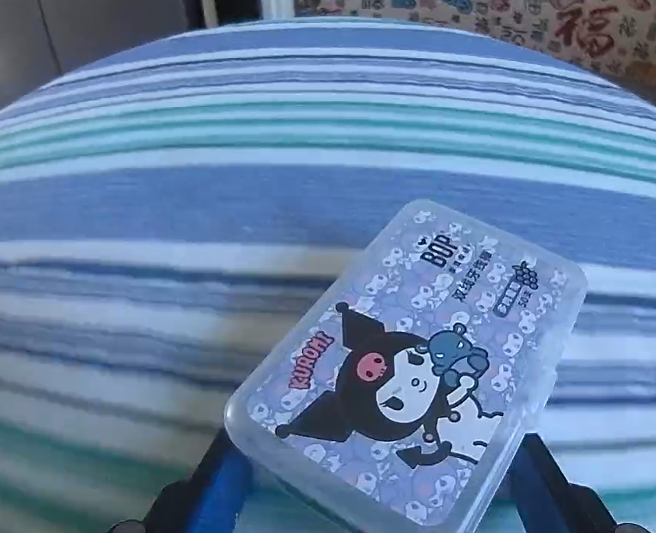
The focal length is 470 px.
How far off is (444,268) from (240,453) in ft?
0.221

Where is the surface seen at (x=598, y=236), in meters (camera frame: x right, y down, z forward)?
(0.108, -0.014, 0.167)

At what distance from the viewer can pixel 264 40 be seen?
323 millimetres

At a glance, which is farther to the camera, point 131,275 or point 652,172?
point 652,172

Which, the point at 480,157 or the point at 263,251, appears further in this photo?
the point at 480,157

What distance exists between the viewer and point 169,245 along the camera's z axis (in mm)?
177

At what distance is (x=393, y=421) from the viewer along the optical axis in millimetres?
91

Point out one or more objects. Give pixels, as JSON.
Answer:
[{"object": "clear cartoon box", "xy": [412, 379]}]

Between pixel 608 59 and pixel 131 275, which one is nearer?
pixel 131 275

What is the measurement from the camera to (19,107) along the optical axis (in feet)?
1.029

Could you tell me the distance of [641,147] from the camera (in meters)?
0.215

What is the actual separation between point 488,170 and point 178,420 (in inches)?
6.32

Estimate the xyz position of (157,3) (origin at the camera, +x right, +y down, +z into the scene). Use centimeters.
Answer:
(-35.6, -53.9, 80.7)

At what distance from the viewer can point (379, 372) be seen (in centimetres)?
9.9

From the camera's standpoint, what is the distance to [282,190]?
194mm

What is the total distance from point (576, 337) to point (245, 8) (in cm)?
85.6

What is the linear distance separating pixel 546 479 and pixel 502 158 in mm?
158

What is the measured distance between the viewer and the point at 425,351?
101 mm
